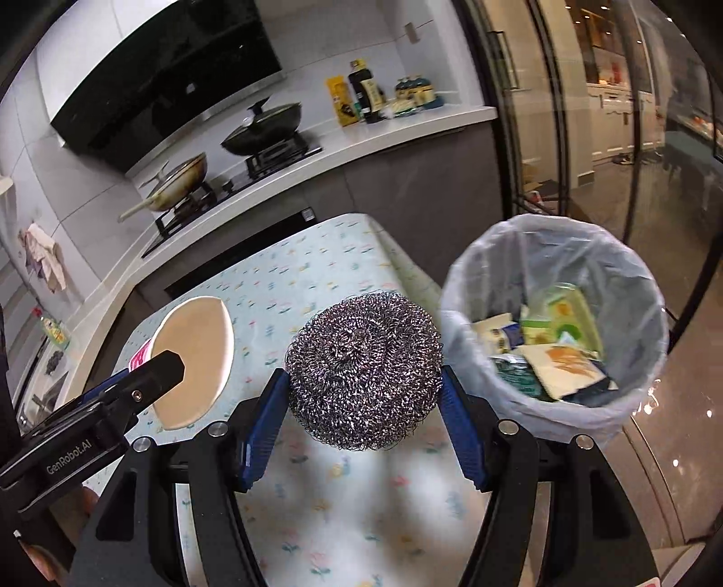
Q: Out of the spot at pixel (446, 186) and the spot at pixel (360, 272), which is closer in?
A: It looks like the spot at pixel (360, 272) is nearer.
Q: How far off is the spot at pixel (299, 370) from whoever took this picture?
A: The depth is 0.114 metres.
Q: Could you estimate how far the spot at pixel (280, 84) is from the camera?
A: 0.900 metres or so.
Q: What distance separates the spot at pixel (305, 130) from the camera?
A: Approximately 1.071 metres.
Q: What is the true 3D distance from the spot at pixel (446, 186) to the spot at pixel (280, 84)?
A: Looks like 0.859 metres.
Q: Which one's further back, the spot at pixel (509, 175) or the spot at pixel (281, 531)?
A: The spot at pixel (509, 175) lies farther out.
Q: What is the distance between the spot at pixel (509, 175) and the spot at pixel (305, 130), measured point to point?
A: About 0.877 metres apart.
